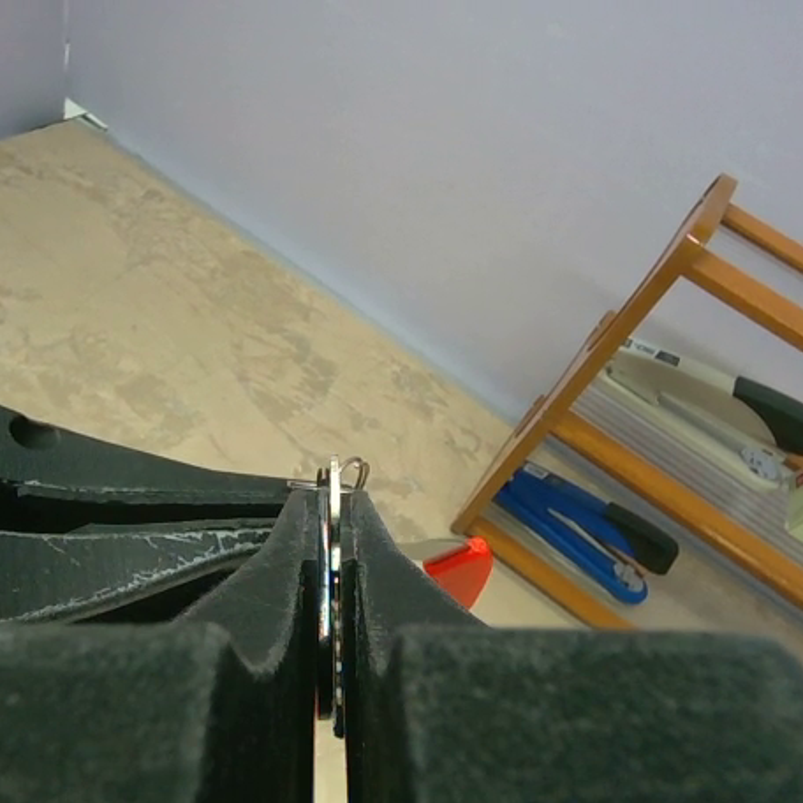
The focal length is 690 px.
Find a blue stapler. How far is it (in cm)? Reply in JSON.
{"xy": [603, 537], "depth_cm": 56.3}
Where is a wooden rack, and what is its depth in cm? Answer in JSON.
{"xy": [685, 259], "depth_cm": 36.0}
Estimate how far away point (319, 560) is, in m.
0.104
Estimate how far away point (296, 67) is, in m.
0.646
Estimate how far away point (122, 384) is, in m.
0.568
